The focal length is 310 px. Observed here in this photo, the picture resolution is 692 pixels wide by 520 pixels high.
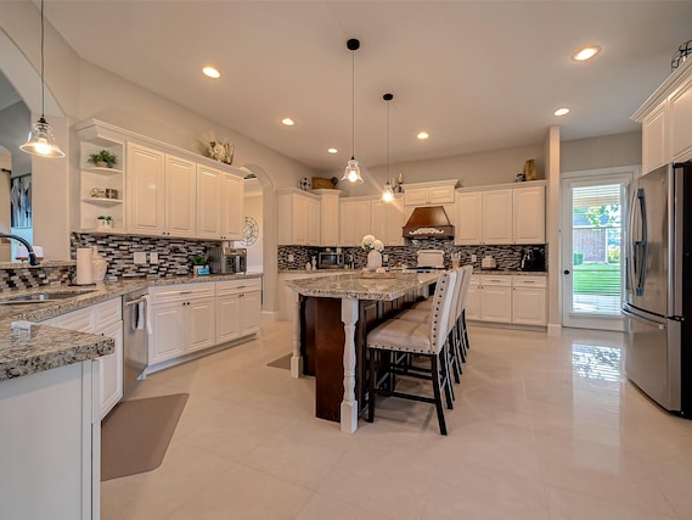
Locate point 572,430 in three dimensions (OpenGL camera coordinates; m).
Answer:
(1.45, -1.09, -1.96)

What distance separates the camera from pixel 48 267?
8.23ft

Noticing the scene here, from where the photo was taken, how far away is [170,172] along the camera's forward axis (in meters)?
3.42

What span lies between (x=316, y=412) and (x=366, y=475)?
25.9 inches

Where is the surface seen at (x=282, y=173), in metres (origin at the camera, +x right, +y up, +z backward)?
(-1.10, 1.52, -5.59)

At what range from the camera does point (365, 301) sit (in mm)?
2190

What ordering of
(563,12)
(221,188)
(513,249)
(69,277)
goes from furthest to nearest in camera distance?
(513,249) > (221,188) > (69,277) > (563,12)

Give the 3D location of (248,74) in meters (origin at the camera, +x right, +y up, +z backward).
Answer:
(-0.95, 1.82, -3.13)

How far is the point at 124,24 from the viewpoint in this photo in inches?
99.6

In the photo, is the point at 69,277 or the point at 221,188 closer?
the point at 69,277

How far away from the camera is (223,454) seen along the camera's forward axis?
181 centimetres

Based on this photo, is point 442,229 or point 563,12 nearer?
point 563,12

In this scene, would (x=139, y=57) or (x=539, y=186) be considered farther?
(x=539, y=186)

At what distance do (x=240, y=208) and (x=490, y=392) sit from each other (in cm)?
358

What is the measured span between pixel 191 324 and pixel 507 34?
390cm

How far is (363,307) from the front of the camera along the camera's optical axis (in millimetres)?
2130

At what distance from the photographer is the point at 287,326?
16.4 ft

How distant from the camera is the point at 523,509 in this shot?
1369 mm

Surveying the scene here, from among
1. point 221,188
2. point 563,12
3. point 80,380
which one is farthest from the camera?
point 221,188

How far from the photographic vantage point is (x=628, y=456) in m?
1.70

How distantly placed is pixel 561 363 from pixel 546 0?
317cm

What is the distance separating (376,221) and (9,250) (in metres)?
5.03

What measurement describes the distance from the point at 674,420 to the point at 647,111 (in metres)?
2.47
